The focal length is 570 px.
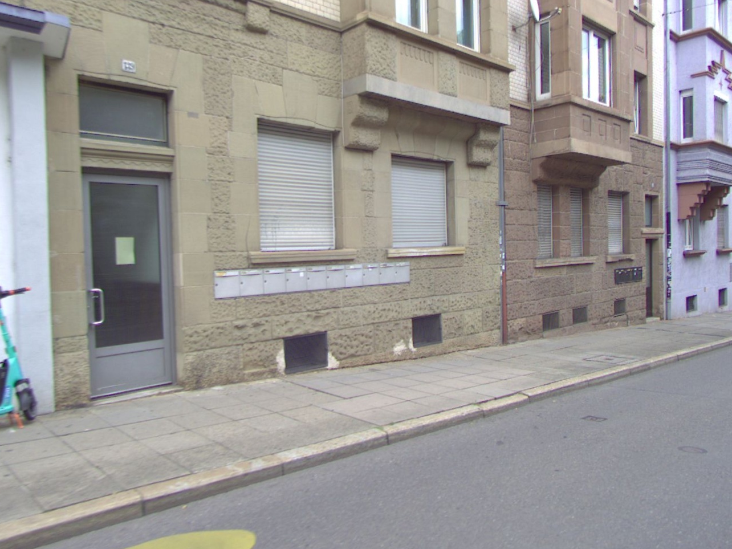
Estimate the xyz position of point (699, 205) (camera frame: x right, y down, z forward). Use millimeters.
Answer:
(11309, -2268, 20454)

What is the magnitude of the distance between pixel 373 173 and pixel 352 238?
1.09 metres

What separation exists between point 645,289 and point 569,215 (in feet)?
15.8

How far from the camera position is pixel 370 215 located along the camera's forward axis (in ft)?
28.8

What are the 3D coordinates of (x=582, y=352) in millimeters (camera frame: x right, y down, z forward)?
(3859, 1335, 10598)

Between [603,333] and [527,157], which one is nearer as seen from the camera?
[527,157]

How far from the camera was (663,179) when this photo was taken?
693 inches

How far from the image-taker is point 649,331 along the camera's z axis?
14.1m

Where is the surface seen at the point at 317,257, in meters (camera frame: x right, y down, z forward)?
(-0.70, -0.23, 7.96)

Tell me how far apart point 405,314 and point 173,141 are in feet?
15.2

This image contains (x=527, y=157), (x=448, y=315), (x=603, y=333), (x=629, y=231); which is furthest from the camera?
(x=629, y=231)

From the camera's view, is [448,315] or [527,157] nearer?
[448,315]

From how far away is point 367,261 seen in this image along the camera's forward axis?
28.5 ft

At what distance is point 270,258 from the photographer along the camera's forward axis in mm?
7357

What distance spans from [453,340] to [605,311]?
6.29 meters

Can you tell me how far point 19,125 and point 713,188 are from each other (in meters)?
21.3

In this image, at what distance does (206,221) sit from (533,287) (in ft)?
25.6

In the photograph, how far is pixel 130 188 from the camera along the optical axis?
245 inches

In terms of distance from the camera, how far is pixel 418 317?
392 inches

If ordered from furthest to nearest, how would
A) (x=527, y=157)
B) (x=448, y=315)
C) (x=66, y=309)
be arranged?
(x=527, y=157) → (x=448, y=315) → (x=66, y=309)

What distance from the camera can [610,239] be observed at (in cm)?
1494

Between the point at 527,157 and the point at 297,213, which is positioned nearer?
the point at 297,213

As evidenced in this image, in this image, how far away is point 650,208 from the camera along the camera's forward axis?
17813 millimetres
